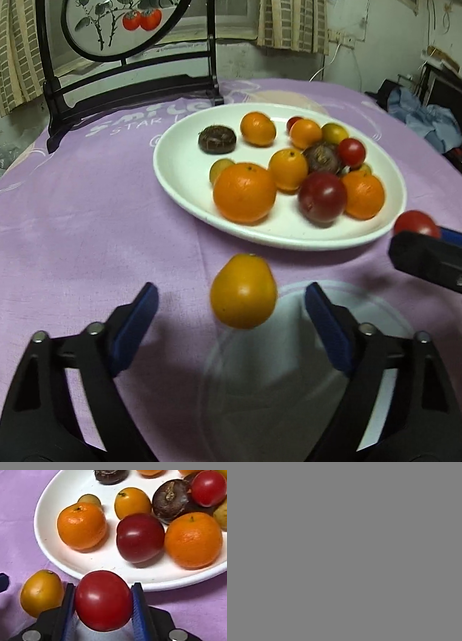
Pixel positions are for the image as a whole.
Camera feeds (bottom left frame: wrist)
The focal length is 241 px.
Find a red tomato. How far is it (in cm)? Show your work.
Position in the image: (104, 600)
Opposite edges: (103, 570), (103, 632)
Size in pixels = 632 - 570 = 62 px
Physical size ≈ 3.0 cm
Depth = focal length * physical size / size in pixels = 241 * 3.0 / 62 = 11.7 cm
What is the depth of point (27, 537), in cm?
28.3
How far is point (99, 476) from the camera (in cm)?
29.1
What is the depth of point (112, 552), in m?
0.215
